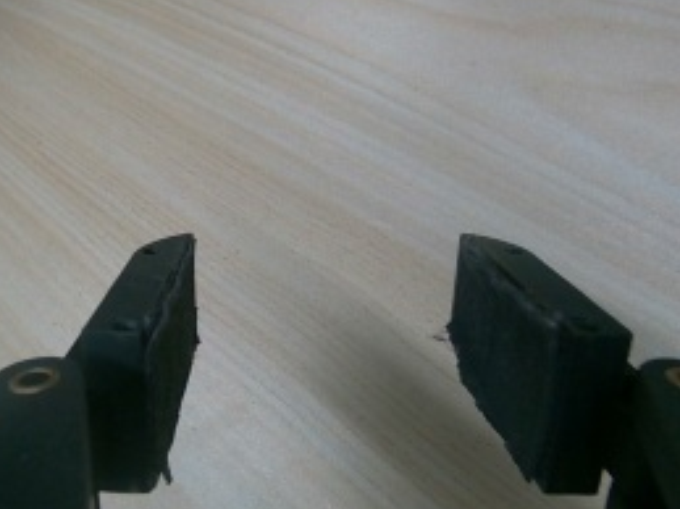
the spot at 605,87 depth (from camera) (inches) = 5.8
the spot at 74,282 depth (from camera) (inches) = 6.5
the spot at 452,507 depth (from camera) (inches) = 5.0
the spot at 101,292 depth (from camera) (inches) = 6.4
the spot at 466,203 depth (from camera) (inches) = 5.8
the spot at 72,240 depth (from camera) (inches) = 6.8
